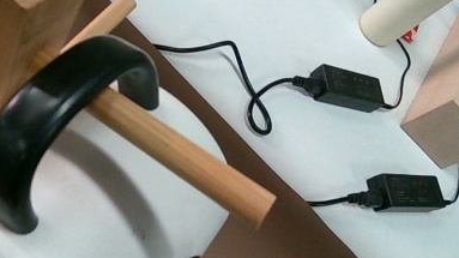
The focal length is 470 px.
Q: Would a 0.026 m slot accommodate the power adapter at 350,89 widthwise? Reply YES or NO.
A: NO
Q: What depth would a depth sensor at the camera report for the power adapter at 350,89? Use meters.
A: 0.636
